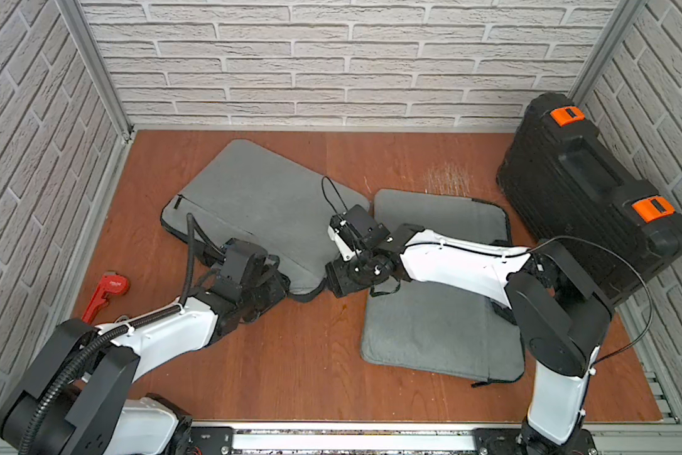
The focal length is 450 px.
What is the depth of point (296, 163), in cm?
113.1
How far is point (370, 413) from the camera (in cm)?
79.7
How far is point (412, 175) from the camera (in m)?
1.137
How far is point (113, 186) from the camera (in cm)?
113.4
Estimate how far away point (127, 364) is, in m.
0.444
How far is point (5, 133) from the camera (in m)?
0.793
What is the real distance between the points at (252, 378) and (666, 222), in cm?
74.4
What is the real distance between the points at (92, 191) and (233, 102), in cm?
41.5
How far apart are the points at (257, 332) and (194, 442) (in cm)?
20.8
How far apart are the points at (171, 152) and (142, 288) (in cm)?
37.9
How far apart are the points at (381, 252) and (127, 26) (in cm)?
78.7
